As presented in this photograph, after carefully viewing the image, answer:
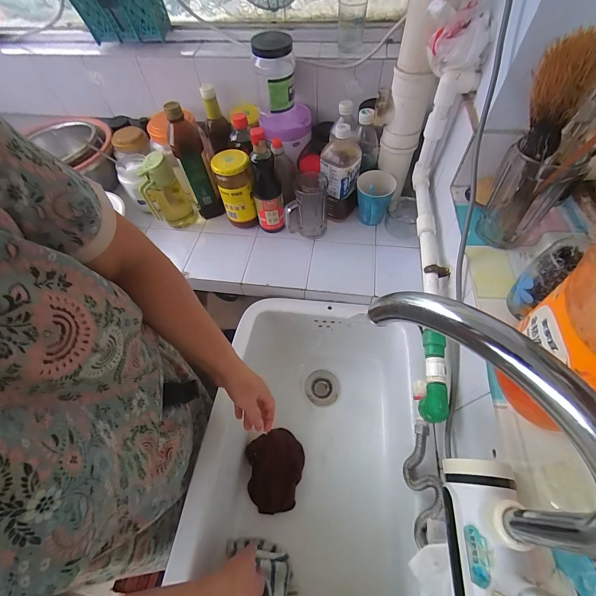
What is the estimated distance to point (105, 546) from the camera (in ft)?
1.177

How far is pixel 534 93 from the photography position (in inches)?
13.22

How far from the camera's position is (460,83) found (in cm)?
49.5

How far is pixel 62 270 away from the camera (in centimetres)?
23.1

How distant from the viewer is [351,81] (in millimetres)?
677

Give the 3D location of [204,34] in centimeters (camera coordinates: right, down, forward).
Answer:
(-22.9, -64.3, 72.2)

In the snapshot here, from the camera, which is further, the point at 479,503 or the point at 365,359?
the point at 365,359

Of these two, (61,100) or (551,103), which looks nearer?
(551,103)

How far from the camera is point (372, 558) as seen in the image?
560mm

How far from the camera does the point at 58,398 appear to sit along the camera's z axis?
0.245 m

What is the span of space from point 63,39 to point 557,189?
115.4cm

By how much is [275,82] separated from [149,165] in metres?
0.326

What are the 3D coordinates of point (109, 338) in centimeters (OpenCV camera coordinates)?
(-17.0, 3.6, 26.6)

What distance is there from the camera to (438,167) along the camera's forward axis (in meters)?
0.614

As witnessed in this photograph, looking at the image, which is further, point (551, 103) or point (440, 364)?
point (440, 364)

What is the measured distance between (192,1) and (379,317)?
0.905 m

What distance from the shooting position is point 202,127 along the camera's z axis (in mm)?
787

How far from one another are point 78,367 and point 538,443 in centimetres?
45.3

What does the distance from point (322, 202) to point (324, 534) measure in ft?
2.434

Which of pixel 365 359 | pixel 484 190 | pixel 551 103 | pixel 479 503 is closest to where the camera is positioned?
pixel 479 503

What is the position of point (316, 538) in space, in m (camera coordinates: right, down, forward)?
(0.037, 0.484, 0.596)

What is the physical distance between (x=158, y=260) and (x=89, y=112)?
2.655ft

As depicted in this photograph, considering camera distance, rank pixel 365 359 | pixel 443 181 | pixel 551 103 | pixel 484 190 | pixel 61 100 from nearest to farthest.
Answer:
pixel 551 103, pixel 484 190, pixel 443 181, pixel 365 359, pixel 61 100
